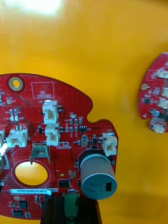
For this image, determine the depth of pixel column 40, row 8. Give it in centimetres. about 15.6 centimetres
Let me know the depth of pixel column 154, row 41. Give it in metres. about 0.175 metres
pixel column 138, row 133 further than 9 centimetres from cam yes
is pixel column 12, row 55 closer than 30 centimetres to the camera yes
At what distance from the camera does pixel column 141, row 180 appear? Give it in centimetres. about 23.4 centimetres
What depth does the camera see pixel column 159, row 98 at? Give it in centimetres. about 18.2 centimetres
